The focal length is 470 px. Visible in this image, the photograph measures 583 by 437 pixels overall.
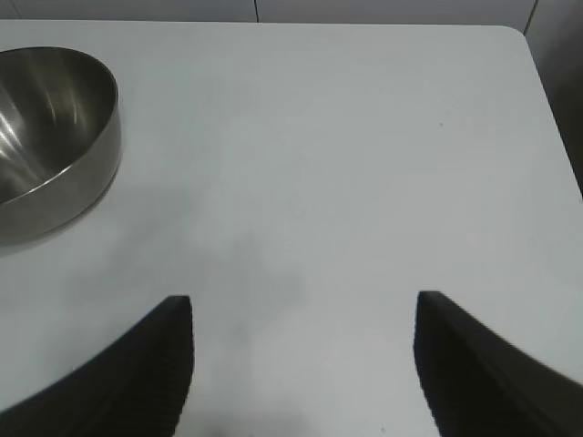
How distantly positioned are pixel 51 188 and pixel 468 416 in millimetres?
348

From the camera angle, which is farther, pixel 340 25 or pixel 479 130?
pixel 340 25

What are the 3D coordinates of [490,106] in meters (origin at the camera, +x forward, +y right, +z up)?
(0.532, 0.221, 0.115)

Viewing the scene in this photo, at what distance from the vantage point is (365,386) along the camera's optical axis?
0.327 m

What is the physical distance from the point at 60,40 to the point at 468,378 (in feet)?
2.259

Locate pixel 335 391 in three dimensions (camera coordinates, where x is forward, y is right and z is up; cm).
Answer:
(32.5, 2.9, -12.7)

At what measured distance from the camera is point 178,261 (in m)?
0.395

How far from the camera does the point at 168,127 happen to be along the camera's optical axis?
1.676ft

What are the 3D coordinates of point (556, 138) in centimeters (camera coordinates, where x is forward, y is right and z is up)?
(49.6, 27.5, 7.3)

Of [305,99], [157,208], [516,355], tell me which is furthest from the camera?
[305,99]

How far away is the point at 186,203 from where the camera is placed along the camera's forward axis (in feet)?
1.439

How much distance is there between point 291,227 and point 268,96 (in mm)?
198

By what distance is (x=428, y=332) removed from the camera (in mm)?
110

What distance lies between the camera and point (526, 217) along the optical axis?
0.427 metres

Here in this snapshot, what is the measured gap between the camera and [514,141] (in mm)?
493

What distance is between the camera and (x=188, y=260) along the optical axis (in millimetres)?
396

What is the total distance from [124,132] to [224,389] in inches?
12.01

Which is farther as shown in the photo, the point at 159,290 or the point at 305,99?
the point at 305,99

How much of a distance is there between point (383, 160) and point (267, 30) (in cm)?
29.1

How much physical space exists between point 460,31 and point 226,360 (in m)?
0.541

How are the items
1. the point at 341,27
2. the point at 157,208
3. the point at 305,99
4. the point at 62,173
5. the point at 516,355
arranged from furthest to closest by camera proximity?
the point at 341,27 → the point at 305,99 → the point at 157,208 → the point at 62,173 → the point at 516,355

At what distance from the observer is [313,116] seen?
0.525 metres

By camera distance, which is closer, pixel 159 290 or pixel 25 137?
pixel 159 290
